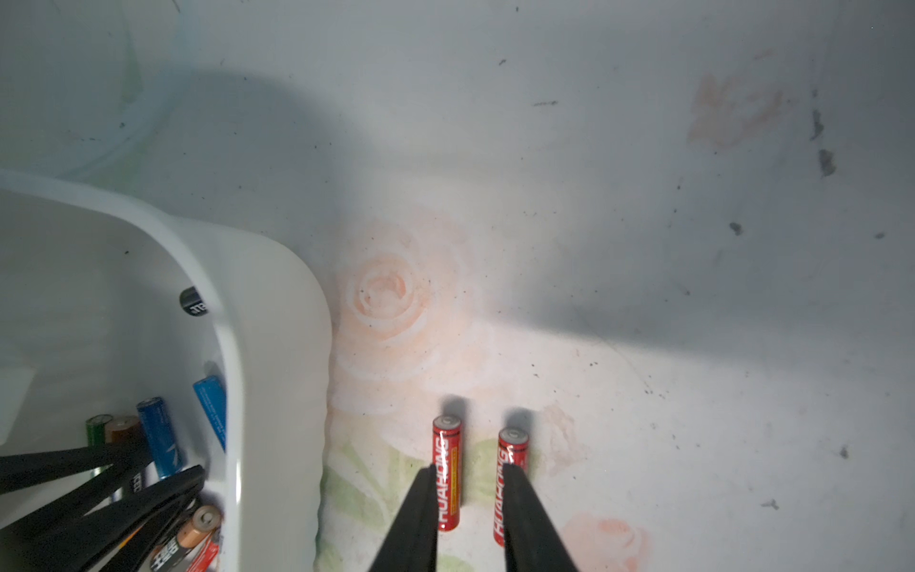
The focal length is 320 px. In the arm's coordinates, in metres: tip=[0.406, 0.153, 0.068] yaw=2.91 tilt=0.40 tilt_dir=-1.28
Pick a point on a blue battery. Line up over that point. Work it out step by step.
Blue battery: at (150, 408)
Where the gripper would land: (484, 395)
Gap right in the image ≈ -0.187 m
Gap up in the image ≈ -0.022 m
Image right, in the arm's axes = (cos(yaw), sin(yaw)) = (cos(2.91), sin(2.91)) = (-0.973, 0.230)
Image up, in the arm's axes = (-sin(yaw), cos(yaw)) = (-0.230, -0.973)
Move = gap right × image right + gap up × image up = -0.187 × (-0.973, 0.230) + (-0.022) × (-0.230, -0.973) = (0.187, -0.022) m
New position = tip + move = (0.406, 0.153) + (0.187, -0.022) = (0.593, 0.131) m
Length of the move = √(0.187² + (-0.022)²) = 0.188 m
Lined up already (within 0.02 m)? 0.188 ≥ 0.02, so no
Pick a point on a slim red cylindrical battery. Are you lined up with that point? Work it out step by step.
Slim red cylindrical battery: at (446, 425)
Where the gripper would land: (484, 395)
Gap right in the image ≈ -0.016 m
Gap up in the image ≈ -0.011 m
Image right, in the arm's axes = (cos(yaw), sin(yaw)) = (cos(2.91), sin(2.91)) = (-0.973, 0.230)
Image up, in the arm's axes = (-sin(yaw), cos(yaw)) = (-0.230, -0.973)
Move = gap right × image right + gap up × image up = -0.016 × (-0.973, 0.230) + (-0.011) × (-0.230, -0.973) = (0.018, 0.007) m
New position = tip + move = (0.406, 0.153) + (0.018, 0.007) = (0.424, 0.160) m
Length of the move = √(0.018² + 0.007²) = 0.019 m
Lined up (within 0.02 m)? 0.019 < 0.02, so yes
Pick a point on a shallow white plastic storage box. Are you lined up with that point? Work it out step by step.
Shallow white plastic storage box: at (100, 260)
Where the gripper would land: (484, 395)
Gap right in the image ≈ -0.220 m
Gap up in the image ≈ 0.055 m
Image right, in the arm's axes = (cos(yaw), sin(yaw)) = (cos(2.91), sin(2.91)) = (-0.973, 0.230)
Image up, in the arm's axes = (-sin(yaw), cos(yaw)) = (-0.230, -0.973)
Move = gap right × image right + gap up × image up = -0.220 × (-0.973, 0.230) + 0.055 × (-0.230, -0.973) = (0.201, -0.104) m
New position = tip + move = (0.406, 0.153) + (0.201, -0.104) = (0.607, 0.049) m
Length of the move = √(0.201² + (-0.104)²) = 0.226 m
Lined up (within 0.02 m)? 0.226 ≥ 0.02, so no
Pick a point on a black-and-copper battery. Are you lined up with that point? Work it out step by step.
Black-and-copper battery: at (122, 430)
Where the gripper would land: (484, 395)
Gap right in the image ≈ -0.200 m
Gap up in the image ≈ -0.032 m
Image right, in the arm's axes = (cos(yaw), sin(yaw)) = (cos(2.91), sin(2.91)) = (-0.973, 0.230)
Image up, in the arm's axes = (-sin(yaw), cos(yaw)) = (-0.230, -0.973)
Move = gap right × image right + gap up × image up = -0.200 × (-0.973, 0.230) + (-0.032) × (-0.230, -0.973) = (0.202, -0.015) m
New position = tip + move = (0.406, 0.153) + (0.202, -0.015) = (0.608, 0.138) m
Length of the move = √(0.202² + (-0.015)²) = 0.203 m
Lined up (within 0.02 m)? 0.203 ≥ 0.02, so no
